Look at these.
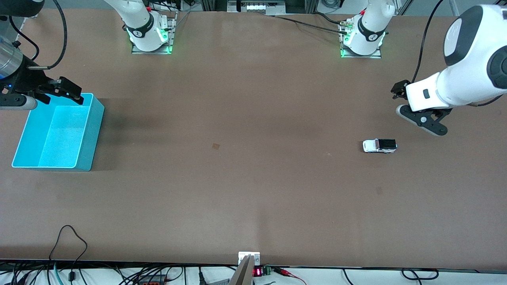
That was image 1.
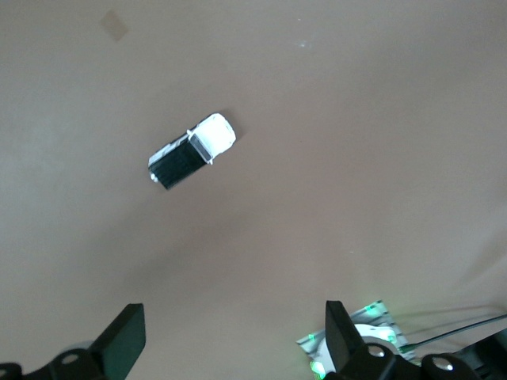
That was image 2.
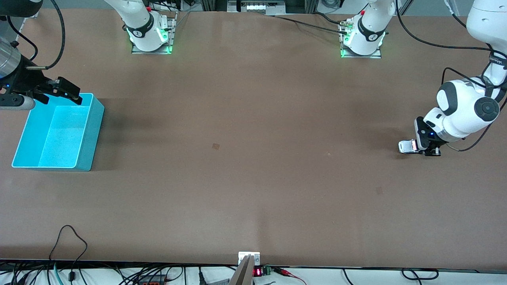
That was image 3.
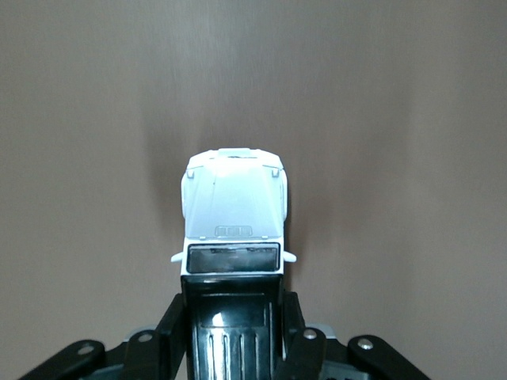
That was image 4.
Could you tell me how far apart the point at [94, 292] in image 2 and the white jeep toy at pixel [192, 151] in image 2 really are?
345mm
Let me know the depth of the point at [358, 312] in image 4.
181mm
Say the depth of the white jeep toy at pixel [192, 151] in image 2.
411mm
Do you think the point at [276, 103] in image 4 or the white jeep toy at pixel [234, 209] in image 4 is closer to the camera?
the white jeep toy at pixel [234, 209] in image 4
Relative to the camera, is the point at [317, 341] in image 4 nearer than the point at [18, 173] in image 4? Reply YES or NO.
YES
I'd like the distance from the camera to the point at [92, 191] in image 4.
168mm
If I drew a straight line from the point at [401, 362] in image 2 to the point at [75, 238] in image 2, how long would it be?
531mm
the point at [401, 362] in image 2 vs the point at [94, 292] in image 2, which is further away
the point at [94, 292] in image 2
